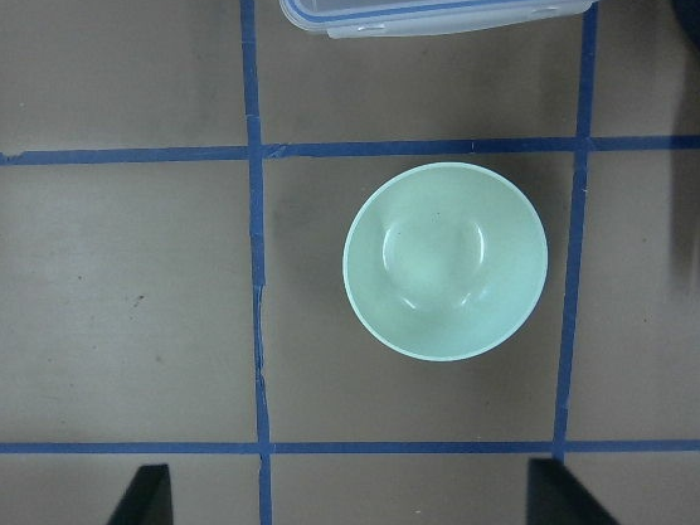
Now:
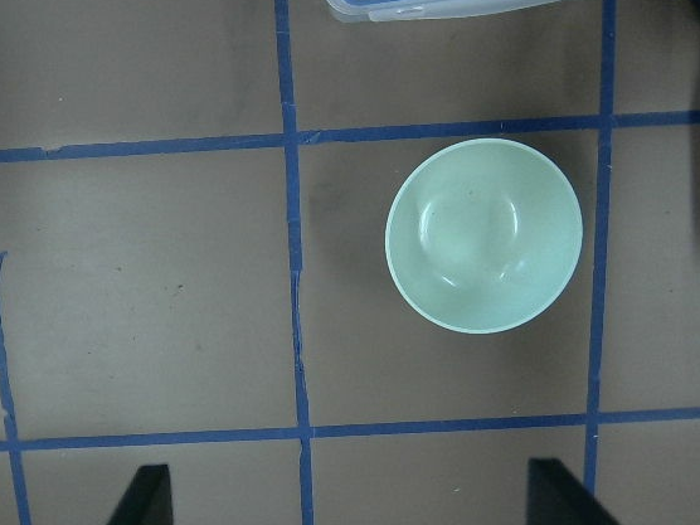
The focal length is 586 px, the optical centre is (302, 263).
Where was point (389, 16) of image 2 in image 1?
[349, 34]
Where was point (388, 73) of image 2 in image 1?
[356, 88]
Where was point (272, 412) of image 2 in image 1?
[232, 426]
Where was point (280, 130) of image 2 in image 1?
[244, 142]
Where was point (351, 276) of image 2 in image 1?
[315, 293]
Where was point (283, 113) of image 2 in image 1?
[248, 126]
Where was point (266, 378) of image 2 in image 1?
[226, 392]
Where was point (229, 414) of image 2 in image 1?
[189, 427]
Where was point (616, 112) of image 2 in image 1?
[593, 135]
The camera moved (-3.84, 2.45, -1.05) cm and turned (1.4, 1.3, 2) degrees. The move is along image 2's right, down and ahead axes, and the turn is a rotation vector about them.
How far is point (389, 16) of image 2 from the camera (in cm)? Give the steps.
Match in image 1: (349, 34)
Lens distortion: small
Without the rotation = (349, 34) rotated by (-1.4, -1.3, -2) degrees = (328, 49)
Parallax in x = 328 - 389 = -61 px
Pixels from centre = 328 - 302 = 26 px
Depth = (focal length * move right - pixels from centre * move ahead) / parallax = (586 * (-3.84) - 26 * (-1.05)) / (-61) = (-2250.24 - (-27.3)) / (-61) = -2222.94 / (-61) = 36.4 cm
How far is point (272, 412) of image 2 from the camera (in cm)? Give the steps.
Match in image 1: (232, 426)
Lens distortion: small
Without the rotation = (232, 426) rotated by (-1.4, -1.3, -2) degrees = (224, 445)
Parallax in x = 224 - 272 = -48 px
Pixels from centre = 224 - 302 = -78 px
Depth = (focal length * move right - pixels from centre * move ahead) / parallax = (586 * (-3.84) - (-78) * (-1.05)) / (-48) = (-2250.24 - 81.9) / (-48) = -2332.14 / (-48) = 48.6 cm
